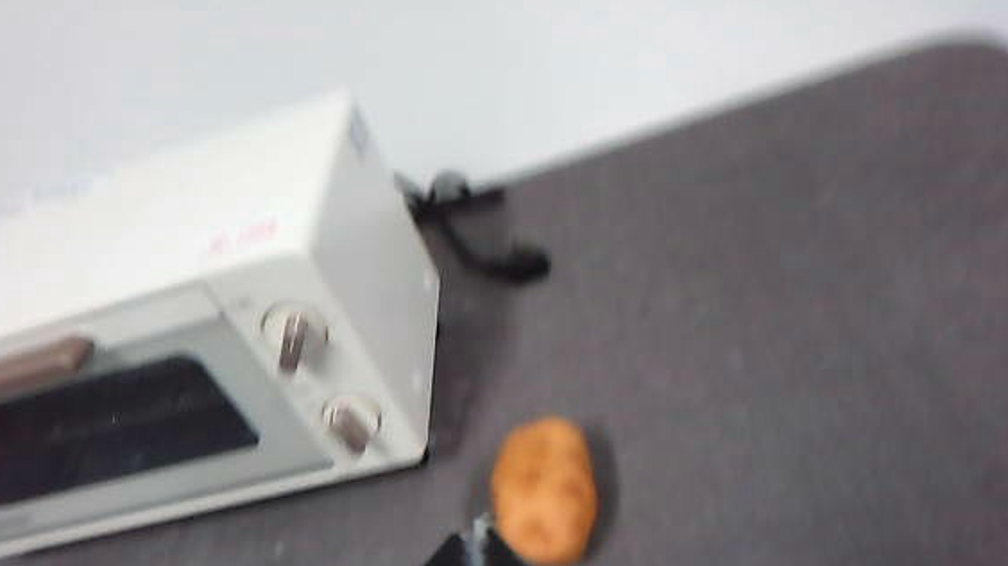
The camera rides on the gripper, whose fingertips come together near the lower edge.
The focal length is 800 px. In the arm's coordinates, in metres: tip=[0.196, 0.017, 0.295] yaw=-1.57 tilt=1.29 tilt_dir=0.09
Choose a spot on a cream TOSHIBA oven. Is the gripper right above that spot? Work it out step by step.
Cream TOSHIBA oven: at (188, 330)
Spot straight below the gripper: below the image
Offset right in the image ~ -0.201 m
Offset up in the image ~ 0.294 m
Image right, in the arm's axes = (cos(yaw), sin(yaw)) = (cos(-1.57), sin(-1.57)) = (0.001, -1.000)
Image up, in the arm's axes = (-sin(yaw), cos(yaw)) = (1.000, 0.001)
Move = offset right * image right + offset up * image up = -0.201 * (0.001, -1.000) + 0.294 * (1.000, 0.001) = (0.294, 0.201) m
New position = tip + move = (0.196, 0.017) + (0.294, 0.201) = (0.490, 0.218) m
Distance to move = sqrt(0.294**2 + 0.201**2) = 0.356 m
Lined up (within 0.02 m)? 0.356 >= 0.02, so no
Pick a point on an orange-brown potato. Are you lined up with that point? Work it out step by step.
Orange-brown potato: at (543, 486)
Spot straight below the gripper: below the image
Offset right in the image ~ -0.028 m
Offset up in the image ~ 0.235 m
Image right, in the arm's axes = (cos(yaw), sin(yaw)) = (cos(-1.57), sin(-1.57)) = (0.001, -1.000)
Image up, in the arm's axes = (-sin(yaw), cos(yaw)) = (1.000, 0.001)
Move = offset right * image right + offset up * image up = -0.028 * (0.001, -1.000) + 0.235 * (1.000, 0.001) = (0.235, 0.028) m
New position = tip + move = (0.196, 0.017) + (0.235, 0.028) = (0.431, 0.045) m
Distance to move = sqrt(0.235**2 + 0.028**2) = 0.237 m
Lined up (within 0.02 m)? 0.237 >= 0.02, so no
